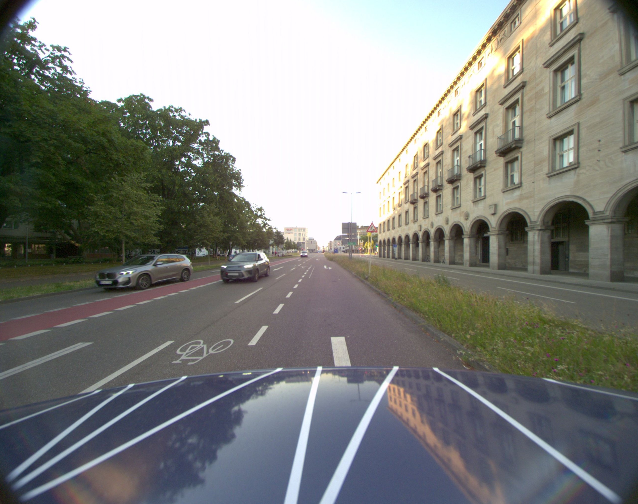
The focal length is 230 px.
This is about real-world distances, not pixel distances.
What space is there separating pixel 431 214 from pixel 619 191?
19.4m

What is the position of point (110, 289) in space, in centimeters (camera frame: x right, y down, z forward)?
(-867, 158, 936)

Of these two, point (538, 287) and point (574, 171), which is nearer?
point (538, 287)

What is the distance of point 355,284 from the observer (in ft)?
35.3

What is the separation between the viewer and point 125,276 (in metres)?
9.53

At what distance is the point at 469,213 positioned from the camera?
22.5 m

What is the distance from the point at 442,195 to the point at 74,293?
3256 centimetres

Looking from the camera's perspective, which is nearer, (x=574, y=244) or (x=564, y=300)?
(x=564, y=300)

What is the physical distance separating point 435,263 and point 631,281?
17378mm

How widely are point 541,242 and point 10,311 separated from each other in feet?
85.4

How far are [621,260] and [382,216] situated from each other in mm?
43481

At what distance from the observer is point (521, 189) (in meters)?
16.6

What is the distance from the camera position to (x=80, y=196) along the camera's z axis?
13.0 metres

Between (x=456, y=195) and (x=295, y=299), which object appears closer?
(x=295, y=299)

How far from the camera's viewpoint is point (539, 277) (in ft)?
47.5

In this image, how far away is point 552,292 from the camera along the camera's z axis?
995 cm

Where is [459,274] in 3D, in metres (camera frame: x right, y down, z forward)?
(10.91, 1.76, 17.54)

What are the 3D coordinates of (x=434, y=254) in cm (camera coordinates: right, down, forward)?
(1518, 40, 2967)

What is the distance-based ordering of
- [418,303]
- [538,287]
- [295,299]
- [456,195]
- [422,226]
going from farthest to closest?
[422,226], [456,195], [538,287], [295,299], [418,303]

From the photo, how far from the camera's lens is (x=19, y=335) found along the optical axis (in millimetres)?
4880

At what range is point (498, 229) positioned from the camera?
18728mm

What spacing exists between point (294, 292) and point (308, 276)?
571 centimetres

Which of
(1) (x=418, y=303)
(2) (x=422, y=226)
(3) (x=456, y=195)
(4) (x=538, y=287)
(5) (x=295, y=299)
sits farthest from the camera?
(2) (x=422, y=226)
